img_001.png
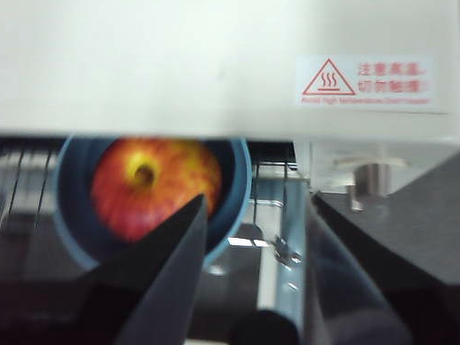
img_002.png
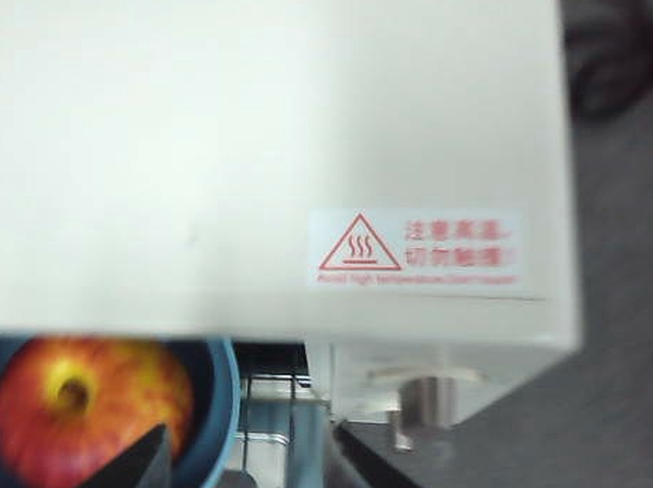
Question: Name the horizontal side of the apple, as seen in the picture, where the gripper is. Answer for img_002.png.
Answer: right

